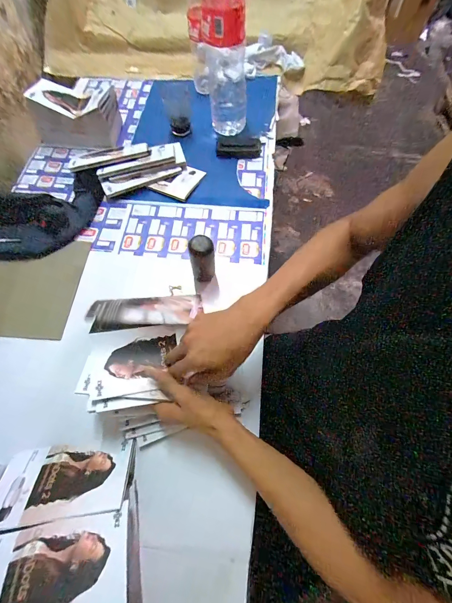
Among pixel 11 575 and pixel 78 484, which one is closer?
pixel 11 575

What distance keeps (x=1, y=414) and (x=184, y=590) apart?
371mm

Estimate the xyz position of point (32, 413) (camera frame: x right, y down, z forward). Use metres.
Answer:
(-0.319, 0.185, 0.460)

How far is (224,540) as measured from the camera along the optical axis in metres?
0.370

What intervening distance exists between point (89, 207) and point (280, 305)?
1.599 ft

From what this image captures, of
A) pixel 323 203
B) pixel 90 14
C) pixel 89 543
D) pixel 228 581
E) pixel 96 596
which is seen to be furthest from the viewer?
pixel 323 203

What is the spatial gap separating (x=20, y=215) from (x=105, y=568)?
58.9 cm

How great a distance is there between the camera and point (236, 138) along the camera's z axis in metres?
0.680

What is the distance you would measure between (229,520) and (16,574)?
24.2cm

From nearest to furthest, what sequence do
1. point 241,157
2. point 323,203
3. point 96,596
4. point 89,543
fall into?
point 96,596 → point 89,543 → point 241,157 → point 323,203

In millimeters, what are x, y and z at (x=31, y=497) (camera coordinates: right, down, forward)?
(-249, 251, 357)

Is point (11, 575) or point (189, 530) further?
point (189, 530)

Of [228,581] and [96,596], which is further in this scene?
[228,581]

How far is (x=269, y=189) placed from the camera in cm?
62.9

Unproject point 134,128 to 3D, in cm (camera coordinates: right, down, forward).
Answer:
(-24.3, -45.7, 73.7)

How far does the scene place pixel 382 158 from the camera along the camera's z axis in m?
1.664

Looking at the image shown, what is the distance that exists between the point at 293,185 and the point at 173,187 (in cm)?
125.9

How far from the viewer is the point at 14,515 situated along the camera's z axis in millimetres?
341

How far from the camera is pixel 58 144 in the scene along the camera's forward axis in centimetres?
69.1

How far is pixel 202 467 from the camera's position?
40.9 cm

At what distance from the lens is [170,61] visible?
2.760 ft

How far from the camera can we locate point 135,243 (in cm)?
57.0

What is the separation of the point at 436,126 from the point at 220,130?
216.1cm
